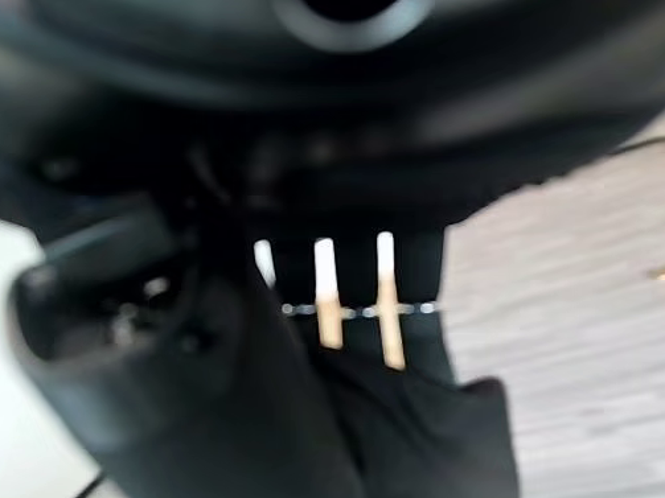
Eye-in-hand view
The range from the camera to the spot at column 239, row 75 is 4.9 centimeters.
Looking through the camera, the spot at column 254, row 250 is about 8.0 centimeters away.
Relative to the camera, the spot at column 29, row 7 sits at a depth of 4.2 centimeters.
